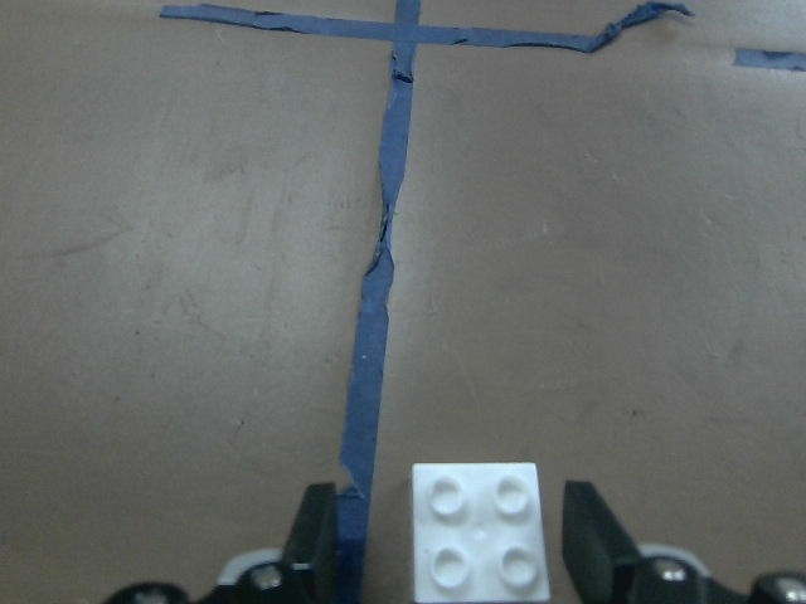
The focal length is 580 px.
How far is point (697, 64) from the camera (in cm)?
23.6
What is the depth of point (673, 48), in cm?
24.0
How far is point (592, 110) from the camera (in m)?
0.224
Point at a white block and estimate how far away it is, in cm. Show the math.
Location: (480, 550)
Edge pixels: (414, 533), (542, 532)
Span in the image = sqrt((542 - 414)^2 + (533 - 532)^2) = 128 px
Physical span: about 3.1 cm
Distance from the camera = focal length * physical span / span in the image = 580 * 3.1 / 128 = 14.0 cm
